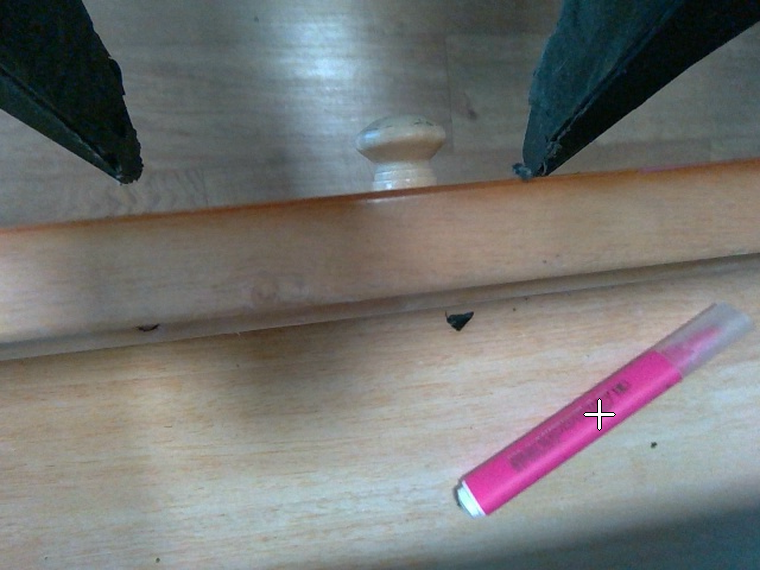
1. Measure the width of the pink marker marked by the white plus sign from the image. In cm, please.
roughly 1.7 cm
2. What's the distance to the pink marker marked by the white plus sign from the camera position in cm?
Approximately 18.5 cm.
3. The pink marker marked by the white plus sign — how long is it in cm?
13.7 cm or so.
